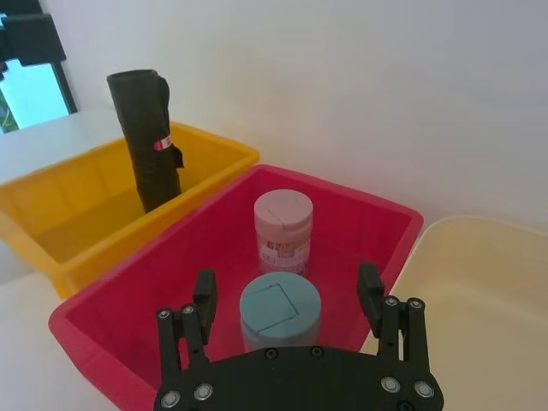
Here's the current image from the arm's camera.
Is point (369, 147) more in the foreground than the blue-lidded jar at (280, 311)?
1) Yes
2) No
2
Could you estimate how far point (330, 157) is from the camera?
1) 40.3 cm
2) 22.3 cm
1
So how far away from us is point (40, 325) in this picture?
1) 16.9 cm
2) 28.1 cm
2
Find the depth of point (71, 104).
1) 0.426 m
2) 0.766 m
2
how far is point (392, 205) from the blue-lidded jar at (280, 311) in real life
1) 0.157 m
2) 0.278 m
1
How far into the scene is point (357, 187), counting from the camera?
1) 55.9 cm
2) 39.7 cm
2
